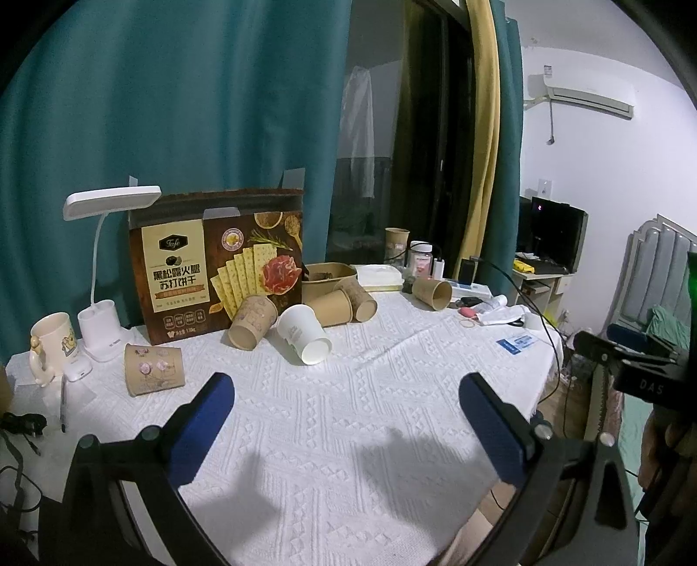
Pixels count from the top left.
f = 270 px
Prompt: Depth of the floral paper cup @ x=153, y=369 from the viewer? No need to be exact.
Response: 11 inches

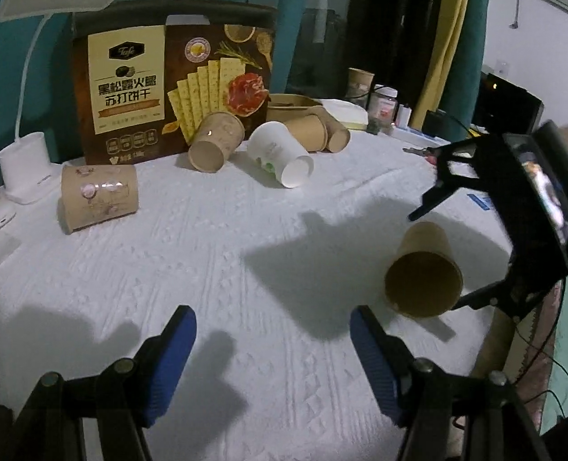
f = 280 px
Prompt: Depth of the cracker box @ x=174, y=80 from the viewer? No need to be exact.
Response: 13 inches

